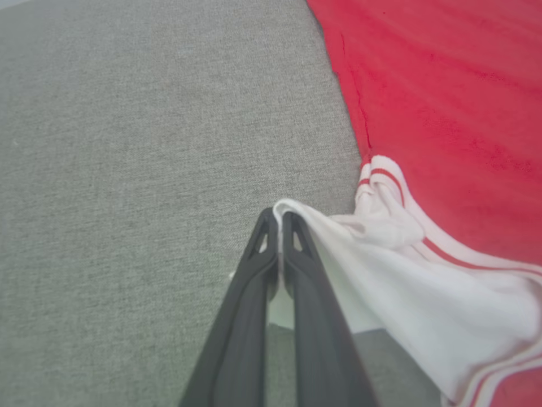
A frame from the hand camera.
Operator: Let me know the depth of the surface at (187, 268). Report lengths in centimetres. Answer in a sentence.
Robot: The surface at (187, 268) lies at roughly 13.7 centimeters from the camera.
Operator: From where the camera stands, is the surface at (265, 186) or the surface at (416, 233) closer? Answer in a sentence.
Robot: The nearer to the camera, of the surface at (265, 186) and the surface at (416, 233), is the surface at (416, 233).
Operator: The surface at (511, 221) or the surface at (348, 53): which one is farther away from the camera? Answer in a sentence.
Robot: Ranking the surface at (511, 221) and the surface at (348, 53) by depth, the farther comes out as the surface at (348, 53).
Operator: What is the depth value of the surface at (450, 230)? Report lengths in centimetres. Answer in a sentence.
Robot: Relative to the camera, the surface at (450, 230) sits at a depth of 13.0 centimeters.
Operator: What's the distance to the surface at (15, 71) from the camera position? Report lengths in centimetres. Answer in a sentence.
Robot: The surface at (15, 71) lies at roughly 22.4 centimeters from the camera.
Operator: Can you measure the surface at (15, 71) to the surface at (265, 186)? Report lengths in centimetres. Answer in a sentence.
Robot: Between the surface at (15, 71) and the surface at (265, 186), the distance is 23.6 centimeters.
